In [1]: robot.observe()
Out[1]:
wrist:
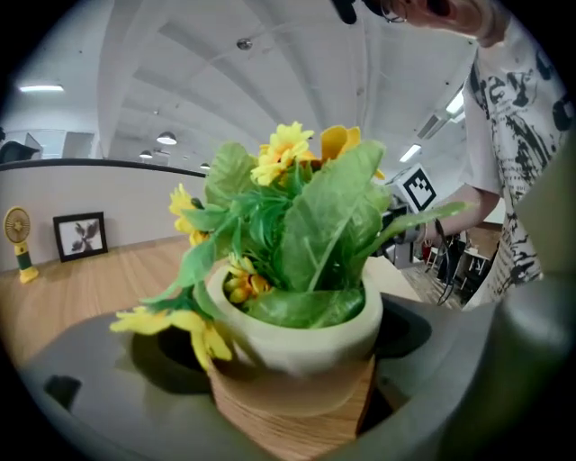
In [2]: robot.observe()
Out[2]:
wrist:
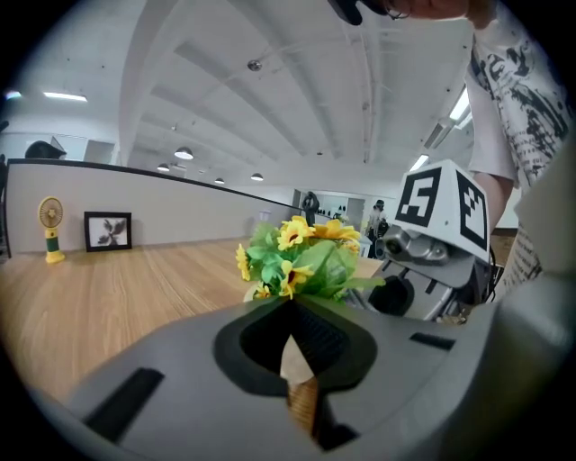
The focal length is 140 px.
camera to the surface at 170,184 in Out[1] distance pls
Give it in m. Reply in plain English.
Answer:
It's 0.37 meters away.
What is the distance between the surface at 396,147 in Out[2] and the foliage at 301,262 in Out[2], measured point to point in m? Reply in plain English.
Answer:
It comes to 4.90 meters.
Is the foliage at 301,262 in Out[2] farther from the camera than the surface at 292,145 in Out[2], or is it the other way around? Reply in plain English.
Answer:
Looks like the surface at 292,145 in Out[2].
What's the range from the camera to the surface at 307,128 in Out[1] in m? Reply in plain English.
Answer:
About 3.95 meters from the camera.
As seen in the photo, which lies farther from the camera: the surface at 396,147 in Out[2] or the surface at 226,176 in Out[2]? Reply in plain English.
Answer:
The surface at 226,176 in Out[2], I'd say.
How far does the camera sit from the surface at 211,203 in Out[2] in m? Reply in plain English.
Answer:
Looks like 0.55 meters.
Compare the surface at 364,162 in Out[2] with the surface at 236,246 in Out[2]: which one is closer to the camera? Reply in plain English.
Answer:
The surface at 236,246 in Out[2] is the nearer one.
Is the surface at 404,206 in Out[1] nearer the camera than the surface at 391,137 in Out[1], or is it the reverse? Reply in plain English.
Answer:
Pretty sure it's the surface at 404,206 in Out[1].
